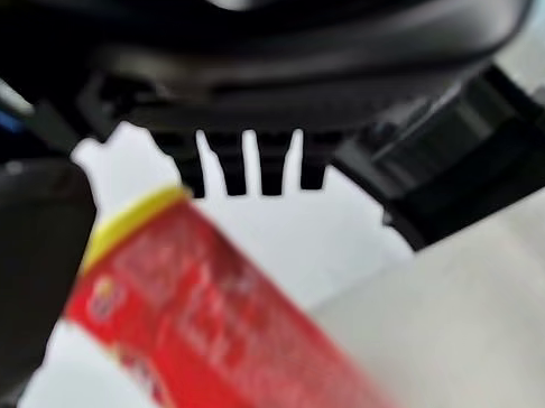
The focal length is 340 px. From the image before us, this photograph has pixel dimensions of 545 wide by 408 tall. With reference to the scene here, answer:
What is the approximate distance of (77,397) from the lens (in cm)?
55.5

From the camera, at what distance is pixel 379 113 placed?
72 mm

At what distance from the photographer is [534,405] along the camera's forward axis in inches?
6.05

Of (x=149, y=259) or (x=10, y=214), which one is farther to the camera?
(x=149, y=259)

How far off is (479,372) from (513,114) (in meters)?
0.788

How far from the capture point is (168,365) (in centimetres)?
10.8

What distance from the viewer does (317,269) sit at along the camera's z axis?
3.338 ft

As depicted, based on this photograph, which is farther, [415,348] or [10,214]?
[415,348]

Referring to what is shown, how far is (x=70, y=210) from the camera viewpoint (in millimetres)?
65

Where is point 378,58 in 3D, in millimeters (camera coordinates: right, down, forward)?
(16, -22, 53)

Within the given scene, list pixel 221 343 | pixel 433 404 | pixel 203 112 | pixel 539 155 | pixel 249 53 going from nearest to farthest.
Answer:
pixel 249 53 → pixel 203 112 → pixel 221 343 → pixel 433 404 → pixel 539 155

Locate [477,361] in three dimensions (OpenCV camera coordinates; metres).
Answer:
(0.120, 0.093, 0.202)

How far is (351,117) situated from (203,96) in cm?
3.3

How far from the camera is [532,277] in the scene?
8.57 inches

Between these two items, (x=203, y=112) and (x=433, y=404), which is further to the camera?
(x=433, y=404)

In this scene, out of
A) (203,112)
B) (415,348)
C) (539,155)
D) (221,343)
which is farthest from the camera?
(539,155)

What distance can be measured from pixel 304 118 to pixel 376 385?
113mm

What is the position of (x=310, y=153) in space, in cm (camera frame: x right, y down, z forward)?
(1.3, -1.8, 11.6)

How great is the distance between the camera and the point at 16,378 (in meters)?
0.074

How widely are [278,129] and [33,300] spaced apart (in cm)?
6.6

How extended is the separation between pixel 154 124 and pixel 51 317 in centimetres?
4.8

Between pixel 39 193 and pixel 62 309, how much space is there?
0.029 metres

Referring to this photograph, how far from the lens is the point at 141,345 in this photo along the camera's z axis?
11.3 centimetres
